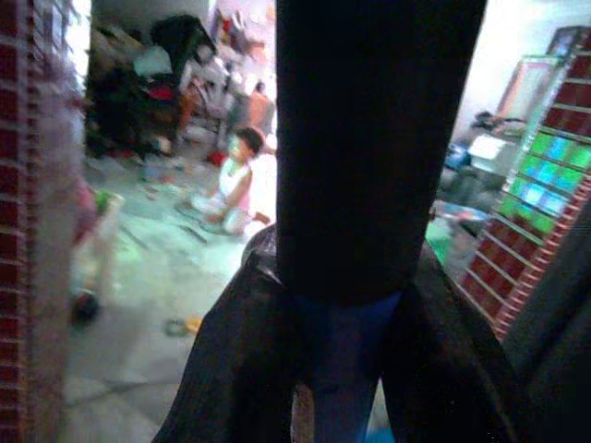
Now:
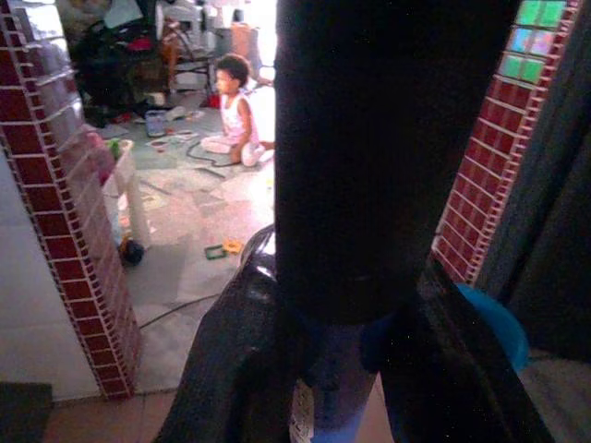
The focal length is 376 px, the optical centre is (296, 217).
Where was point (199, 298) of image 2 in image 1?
[146, 381]
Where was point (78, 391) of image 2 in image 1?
out of view
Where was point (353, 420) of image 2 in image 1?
on the gripper
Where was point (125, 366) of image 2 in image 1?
out of view
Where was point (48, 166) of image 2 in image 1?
[21, 243]
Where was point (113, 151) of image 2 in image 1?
[100, 206]
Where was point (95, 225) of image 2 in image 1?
[53, 301]
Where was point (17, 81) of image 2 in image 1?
[19, 157]
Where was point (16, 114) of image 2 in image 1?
[5, 187]
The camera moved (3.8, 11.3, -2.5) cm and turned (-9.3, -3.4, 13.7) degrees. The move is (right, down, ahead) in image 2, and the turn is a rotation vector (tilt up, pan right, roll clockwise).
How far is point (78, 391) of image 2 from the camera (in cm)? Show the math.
Match in image 1: out of view, so can't triangulate
Depth ~ 84.7 cm
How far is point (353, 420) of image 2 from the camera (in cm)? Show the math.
Match in image 1: it moves with the camera, so can't triangulate
Depth ~ 9.0 cm
